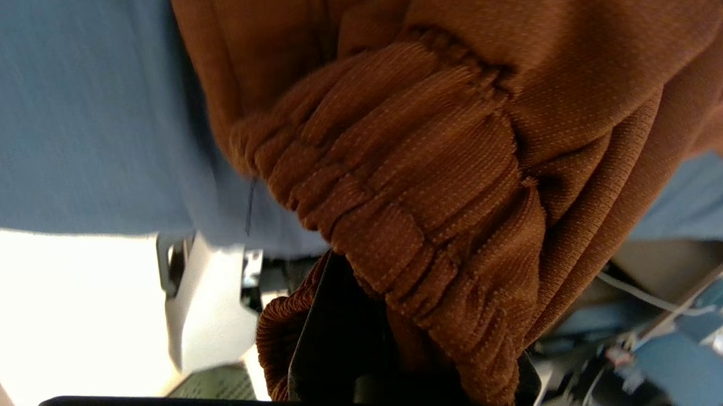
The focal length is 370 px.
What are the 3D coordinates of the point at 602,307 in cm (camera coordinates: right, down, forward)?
(80.8, 35.0, 123.0)

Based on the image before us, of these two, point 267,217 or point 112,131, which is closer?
point 112,131

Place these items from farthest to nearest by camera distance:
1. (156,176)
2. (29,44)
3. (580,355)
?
1. (580,355)
2. (156,176)
3. (29,44)

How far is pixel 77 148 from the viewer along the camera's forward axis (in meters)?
0.138

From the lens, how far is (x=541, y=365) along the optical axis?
479 mm

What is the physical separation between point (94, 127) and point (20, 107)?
0.020m

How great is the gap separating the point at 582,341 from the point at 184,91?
0.586 meters

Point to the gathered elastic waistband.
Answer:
[407,185]

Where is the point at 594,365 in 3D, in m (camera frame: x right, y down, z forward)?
(0.342, 0.240, 0.538)

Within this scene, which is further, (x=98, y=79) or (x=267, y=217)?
(x=267, y=217)

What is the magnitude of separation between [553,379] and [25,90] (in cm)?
62.0

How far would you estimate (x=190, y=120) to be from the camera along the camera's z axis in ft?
0.418

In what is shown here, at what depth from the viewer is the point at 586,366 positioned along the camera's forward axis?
21.35 inches

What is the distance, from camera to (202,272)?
0.649m

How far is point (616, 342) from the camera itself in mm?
544

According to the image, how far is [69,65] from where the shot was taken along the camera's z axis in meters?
0.117

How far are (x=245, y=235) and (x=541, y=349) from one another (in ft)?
1.526

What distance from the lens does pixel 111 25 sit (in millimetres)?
112
